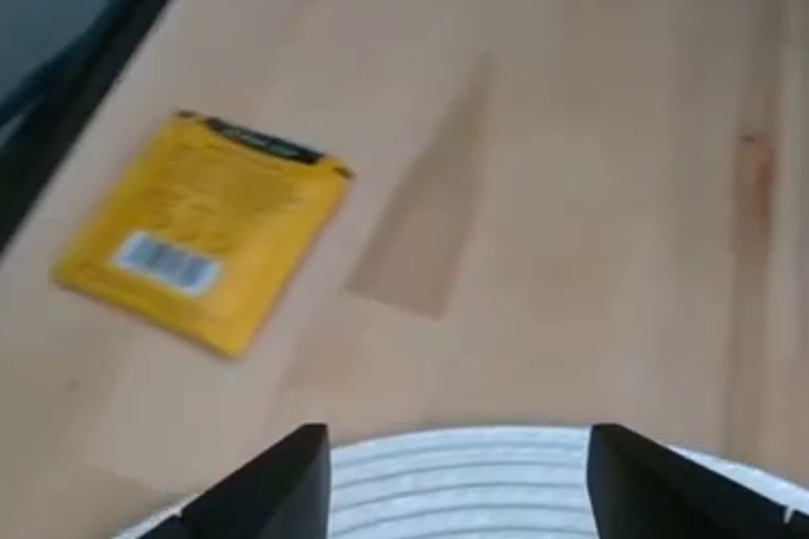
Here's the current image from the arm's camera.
Q: Moving forward 20 cm along where it's aimed, does the hand stay short of the yellow tea packet?
A) Yes
B) No
A: B) No
Q: What vertical jog, in the end effector's frame, puts the fingertips in line with the yellow tea packet?
A: Up 0.7 cm
Q: Give the lateral move that would center the gripper on the yellow tea packet.
A) right 7.5 cm
B) left 7.5 cm
A: B) left 7.5 cm
